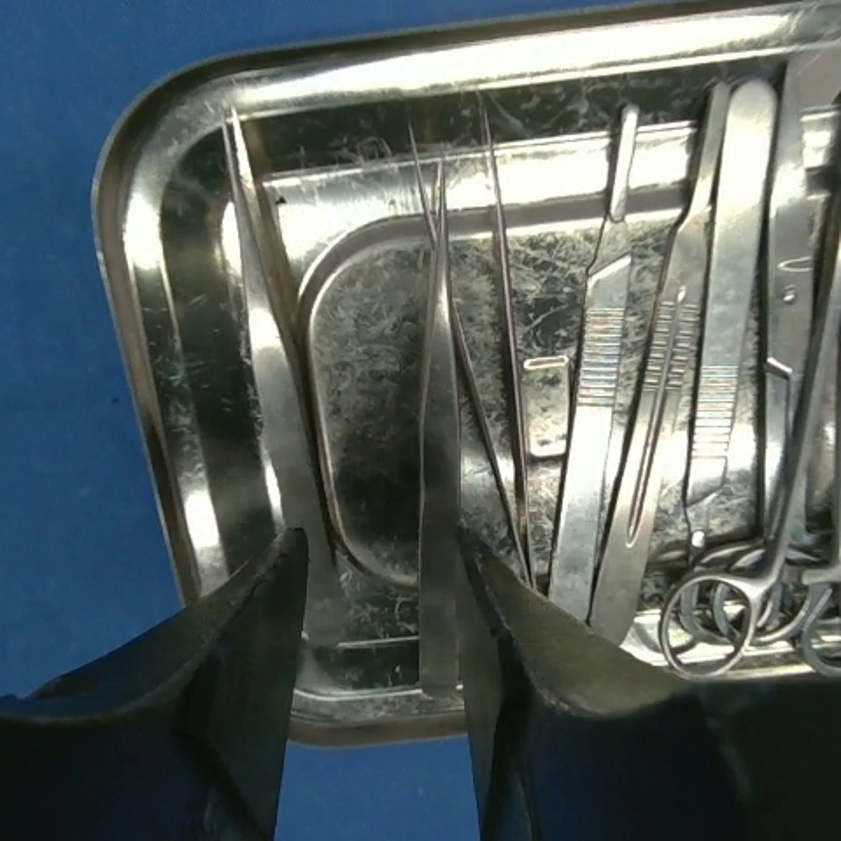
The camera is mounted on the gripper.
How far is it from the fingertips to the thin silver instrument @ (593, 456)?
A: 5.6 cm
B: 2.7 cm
A
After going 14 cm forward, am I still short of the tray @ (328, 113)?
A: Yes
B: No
B
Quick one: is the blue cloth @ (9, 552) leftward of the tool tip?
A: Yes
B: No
A
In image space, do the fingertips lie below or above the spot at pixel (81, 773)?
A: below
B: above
B
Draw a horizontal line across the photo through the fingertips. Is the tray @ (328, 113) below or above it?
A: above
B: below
A
